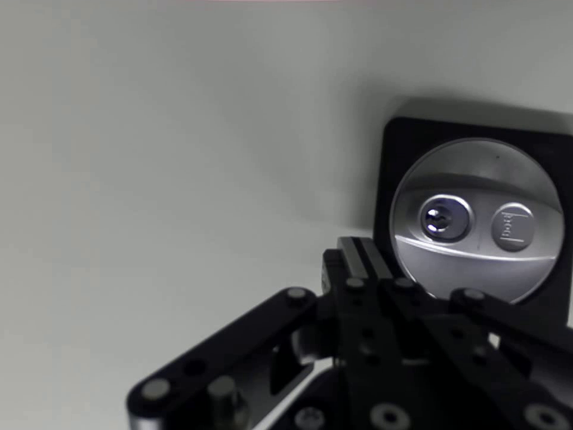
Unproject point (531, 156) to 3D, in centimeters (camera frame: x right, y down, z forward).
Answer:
(10.8, -2.6, 18.4)

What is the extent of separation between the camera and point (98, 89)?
0.627ft

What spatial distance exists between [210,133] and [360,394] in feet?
0.47

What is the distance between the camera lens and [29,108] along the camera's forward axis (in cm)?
19.3

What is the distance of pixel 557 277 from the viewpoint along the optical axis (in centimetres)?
18.4

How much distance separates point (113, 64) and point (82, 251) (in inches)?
3.58

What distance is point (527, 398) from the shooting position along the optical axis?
7.6 centimetres

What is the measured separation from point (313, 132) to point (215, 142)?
0.05m

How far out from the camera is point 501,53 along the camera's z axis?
18.5 cm

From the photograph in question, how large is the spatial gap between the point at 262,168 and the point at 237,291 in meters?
0.06

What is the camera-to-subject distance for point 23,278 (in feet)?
0.65

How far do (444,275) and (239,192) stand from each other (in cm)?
9.9

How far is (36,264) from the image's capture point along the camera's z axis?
0.20 metres

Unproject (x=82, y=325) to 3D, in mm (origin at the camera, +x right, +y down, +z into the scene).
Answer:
(-100, 54, 197)

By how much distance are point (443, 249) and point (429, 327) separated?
0.274 ft

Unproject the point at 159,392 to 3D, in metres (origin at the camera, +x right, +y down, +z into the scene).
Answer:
(-0.026, 0.036, 0.082)

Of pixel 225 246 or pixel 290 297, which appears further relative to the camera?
pixel 225 246

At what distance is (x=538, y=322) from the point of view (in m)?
0.11

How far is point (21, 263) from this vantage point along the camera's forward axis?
0.20 metres

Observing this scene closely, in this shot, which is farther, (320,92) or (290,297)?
(320,92)
